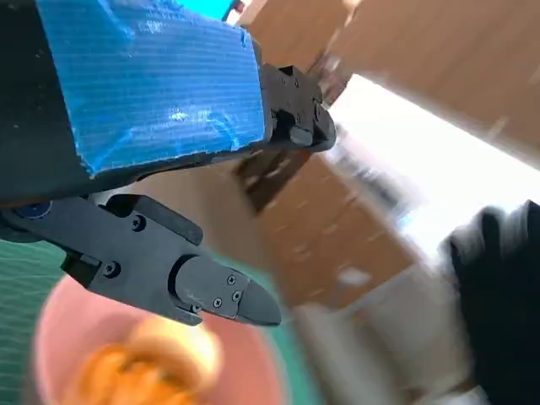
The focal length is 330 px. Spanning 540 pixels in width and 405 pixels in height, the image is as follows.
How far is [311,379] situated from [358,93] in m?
2.650

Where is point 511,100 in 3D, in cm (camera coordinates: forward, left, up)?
(188.1, -139.4, 59.6)

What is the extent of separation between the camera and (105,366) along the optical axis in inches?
8.97

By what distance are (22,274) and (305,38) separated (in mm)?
3206

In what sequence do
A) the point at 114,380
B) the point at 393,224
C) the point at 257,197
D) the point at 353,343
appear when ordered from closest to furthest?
the point at 114,380 → the point at 353,343 → the point at 393,224 → the point at 257,197

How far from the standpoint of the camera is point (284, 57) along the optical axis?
3.130 metres

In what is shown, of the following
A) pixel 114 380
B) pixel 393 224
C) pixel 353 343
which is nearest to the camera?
pixel 114 380

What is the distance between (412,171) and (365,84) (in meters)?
0.946

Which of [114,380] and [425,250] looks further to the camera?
[425,250]

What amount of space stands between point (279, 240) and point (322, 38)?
192.3cm

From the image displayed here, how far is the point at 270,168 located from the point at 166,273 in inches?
108.74

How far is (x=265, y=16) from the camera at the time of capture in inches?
116.21

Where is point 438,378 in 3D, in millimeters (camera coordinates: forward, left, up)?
(1281, -662, -680)

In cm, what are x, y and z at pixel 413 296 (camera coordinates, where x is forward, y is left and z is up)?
(145.3, -63.6, -40.6)

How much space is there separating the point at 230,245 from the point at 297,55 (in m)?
2.002

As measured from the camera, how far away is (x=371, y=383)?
3.919ft

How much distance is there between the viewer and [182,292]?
0.095 metres

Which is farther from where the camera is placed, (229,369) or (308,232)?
(308,232)

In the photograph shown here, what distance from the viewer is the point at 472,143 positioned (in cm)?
199.3

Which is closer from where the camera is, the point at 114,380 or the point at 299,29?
the point at 114,380

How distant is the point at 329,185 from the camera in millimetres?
2302

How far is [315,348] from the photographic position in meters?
1.210

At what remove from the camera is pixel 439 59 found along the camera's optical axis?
7.546 feet
